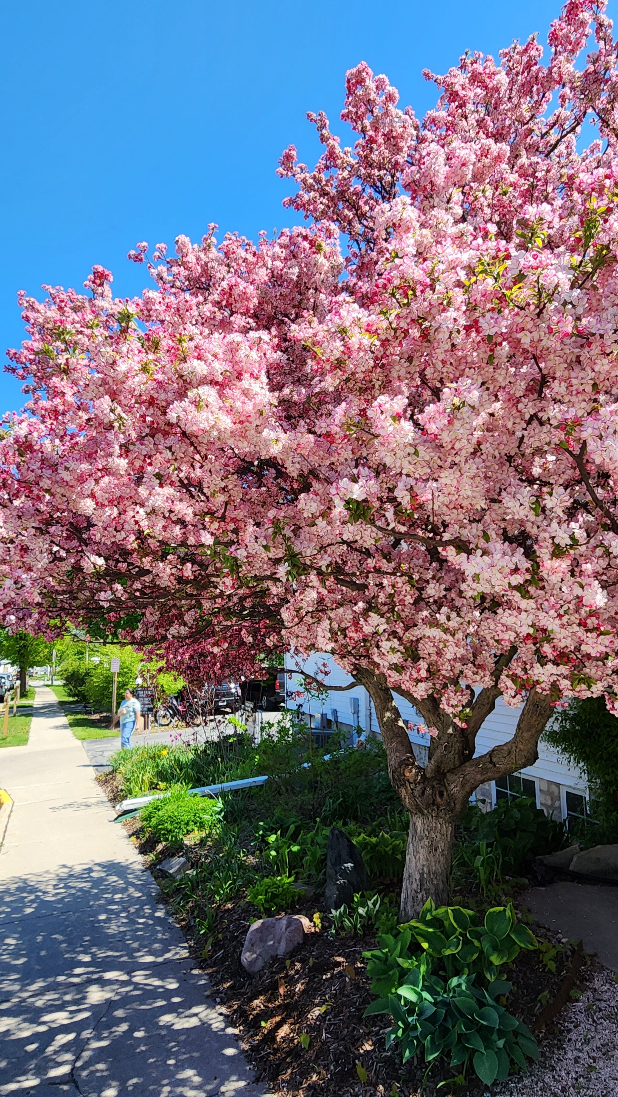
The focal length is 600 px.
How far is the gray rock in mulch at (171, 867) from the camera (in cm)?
651.2
